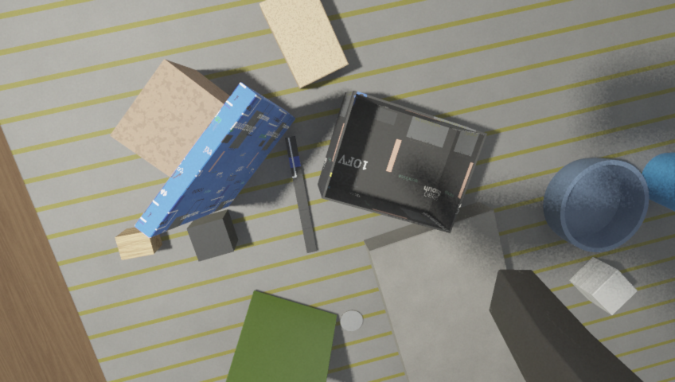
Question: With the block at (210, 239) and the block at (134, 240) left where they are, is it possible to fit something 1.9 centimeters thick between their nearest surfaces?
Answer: yes

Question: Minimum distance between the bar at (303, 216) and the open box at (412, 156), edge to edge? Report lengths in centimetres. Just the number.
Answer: 1.2

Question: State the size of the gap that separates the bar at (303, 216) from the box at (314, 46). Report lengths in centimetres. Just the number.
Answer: 4.2

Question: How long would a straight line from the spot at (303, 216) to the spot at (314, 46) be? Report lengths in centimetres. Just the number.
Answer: 15.4

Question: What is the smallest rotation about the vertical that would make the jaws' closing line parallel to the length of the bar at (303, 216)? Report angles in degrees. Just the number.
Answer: 80

